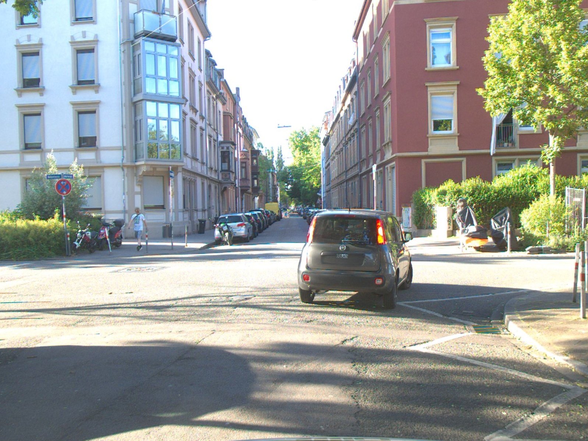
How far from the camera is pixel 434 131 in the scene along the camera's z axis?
35.0 metres

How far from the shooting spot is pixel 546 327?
7.43 metres

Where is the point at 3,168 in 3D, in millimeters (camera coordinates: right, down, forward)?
(-16153, -2752, 33498)

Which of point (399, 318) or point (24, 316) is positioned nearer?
point (399, 318)

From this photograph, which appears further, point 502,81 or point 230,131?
point 230,131

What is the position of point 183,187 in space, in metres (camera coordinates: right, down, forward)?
(-6.65, -1.87, 35.80)

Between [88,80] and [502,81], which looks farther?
[88,80]

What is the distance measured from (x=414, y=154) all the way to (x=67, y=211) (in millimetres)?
16644

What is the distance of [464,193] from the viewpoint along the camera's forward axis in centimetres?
2558

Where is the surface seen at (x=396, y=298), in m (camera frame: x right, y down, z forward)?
(1.60, 1.16, 9.26)

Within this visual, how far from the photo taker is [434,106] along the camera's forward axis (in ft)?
98.5

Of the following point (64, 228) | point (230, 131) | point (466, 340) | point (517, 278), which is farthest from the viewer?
point (230, 131)

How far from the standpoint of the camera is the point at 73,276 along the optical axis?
1490cm

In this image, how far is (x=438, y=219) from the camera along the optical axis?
26.5 metres

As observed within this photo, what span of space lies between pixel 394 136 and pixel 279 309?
920 inches

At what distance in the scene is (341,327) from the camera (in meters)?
7.71

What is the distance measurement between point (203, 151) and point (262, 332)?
38.5 meters

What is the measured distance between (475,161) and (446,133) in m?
1.96

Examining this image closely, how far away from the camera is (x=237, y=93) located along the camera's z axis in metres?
73.8

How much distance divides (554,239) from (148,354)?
16.5 m

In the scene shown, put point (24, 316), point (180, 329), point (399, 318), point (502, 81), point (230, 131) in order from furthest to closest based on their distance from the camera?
point (230, 131), point (502, 81), point (24, 316), point (399, 318), point (180, 329)

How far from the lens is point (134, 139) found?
32.7 meters

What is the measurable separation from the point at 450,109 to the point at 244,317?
23976 millimetres
